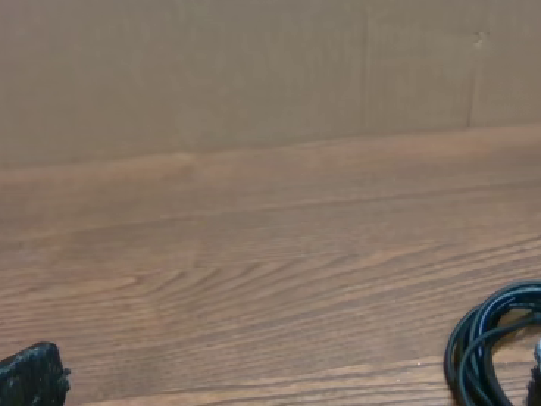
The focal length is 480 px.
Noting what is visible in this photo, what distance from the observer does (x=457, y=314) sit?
333 millimetres

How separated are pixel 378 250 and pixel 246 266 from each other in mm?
114

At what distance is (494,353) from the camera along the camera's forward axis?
299mm

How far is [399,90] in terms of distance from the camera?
1.988ft

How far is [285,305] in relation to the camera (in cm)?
35.8

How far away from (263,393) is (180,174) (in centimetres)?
33.3

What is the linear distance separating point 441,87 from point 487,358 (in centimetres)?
42.0

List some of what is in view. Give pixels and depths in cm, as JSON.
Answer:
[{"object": "brown cardboard wall", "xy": [271, 40], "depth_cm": 56.9}]

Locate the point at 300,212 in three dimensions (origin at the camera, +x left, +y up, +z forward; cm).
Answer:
(-3.0, -1.0, 47.1)

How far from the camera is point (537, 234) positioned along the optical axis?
0.406 m

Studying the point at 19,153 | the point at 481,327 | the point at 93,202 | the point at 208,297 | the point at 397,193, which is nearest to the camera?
the point at 481,327

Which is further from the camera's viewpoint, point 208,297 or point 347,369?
point 208,297

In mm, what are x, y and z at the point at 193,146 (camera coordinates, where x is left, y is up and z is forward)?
(99, 73, 628)

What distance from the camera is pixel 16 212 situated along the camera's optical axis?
0.518 meters

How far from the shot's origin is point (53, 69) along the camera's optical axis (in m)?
0.573

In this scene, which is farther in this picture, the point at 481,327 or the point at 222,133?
the point at 222,133

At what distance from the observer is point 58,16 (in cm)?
54.6

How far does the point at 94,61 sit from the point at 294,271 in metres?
0.362
